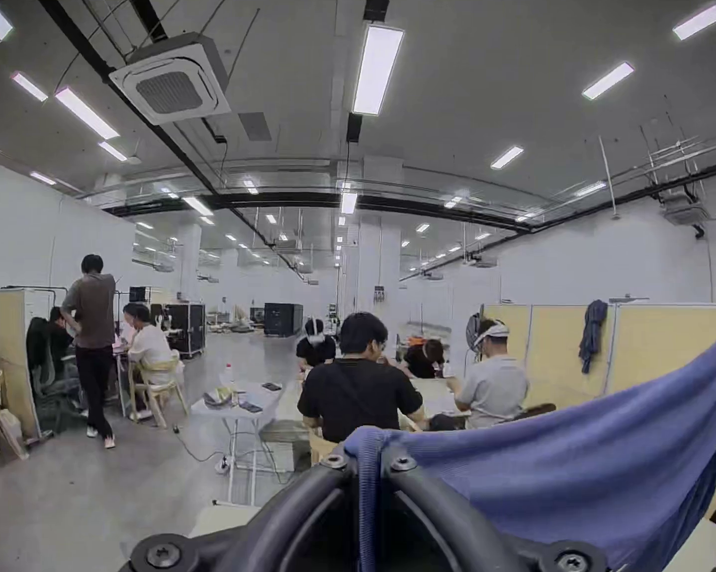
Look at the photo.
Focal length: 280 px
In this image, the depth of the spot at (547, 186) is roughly 267.8 in.
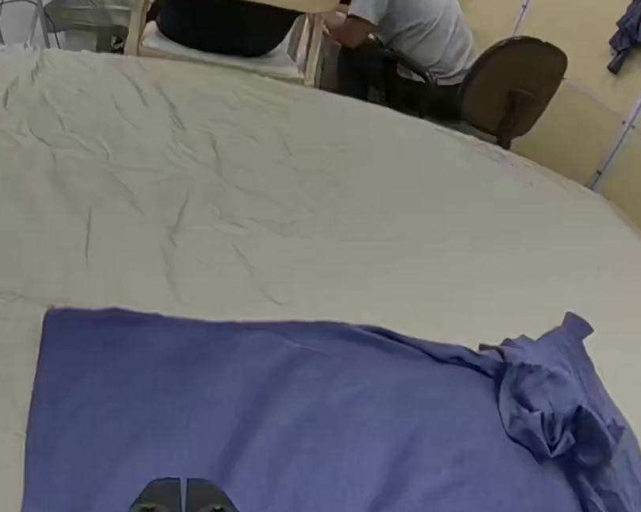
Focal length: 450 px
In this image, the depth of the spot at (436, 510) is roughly 11.3 in.
